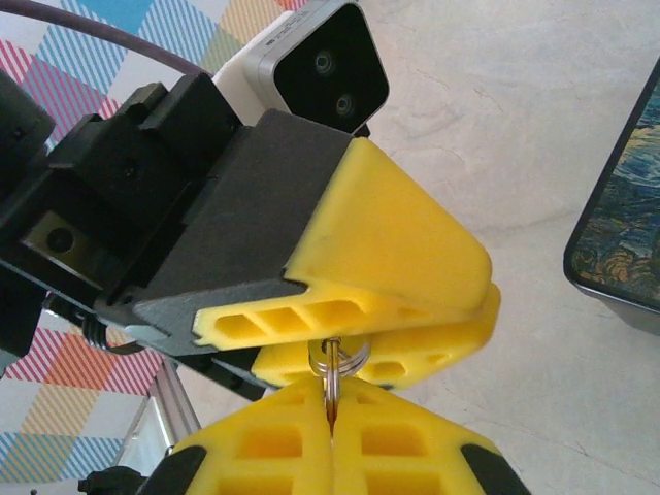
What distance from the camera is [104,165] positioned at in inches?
3.72

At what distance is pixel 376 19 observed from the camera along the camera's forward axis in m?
0.59

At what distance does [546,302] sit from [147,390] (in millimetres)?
673

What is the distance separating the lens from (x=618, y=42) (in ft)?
0.98

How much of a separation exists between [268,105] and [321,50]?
2.6cm

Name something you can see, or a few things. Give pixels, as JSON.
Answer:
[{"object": "key ring", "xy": [337, 357]}]

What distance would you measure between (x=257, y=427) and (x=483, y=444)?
3.8 cm

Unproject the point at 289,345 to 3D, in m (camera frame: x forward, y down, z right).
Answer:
(0.106, 0.025, -0.009)

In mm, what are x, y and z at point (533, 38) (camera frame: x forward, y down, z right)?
(361, -189, 187)

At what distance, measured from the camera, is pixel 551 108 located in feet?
1.06

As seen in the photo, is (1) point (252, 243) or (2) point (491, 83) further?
(2) point (491, 83)

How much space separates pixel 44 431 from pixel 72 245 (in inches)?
28.71

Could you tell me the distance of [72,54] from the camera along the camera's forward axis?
1.729ft

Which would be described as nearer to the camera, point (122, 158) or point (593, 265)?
point (122, 158)

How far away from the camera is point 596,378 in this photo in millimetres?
236

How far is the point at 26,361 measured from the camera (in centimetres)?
59.9

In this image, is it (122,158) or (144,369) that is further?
(144,369)

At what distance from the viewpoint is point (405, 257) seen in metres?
0.08
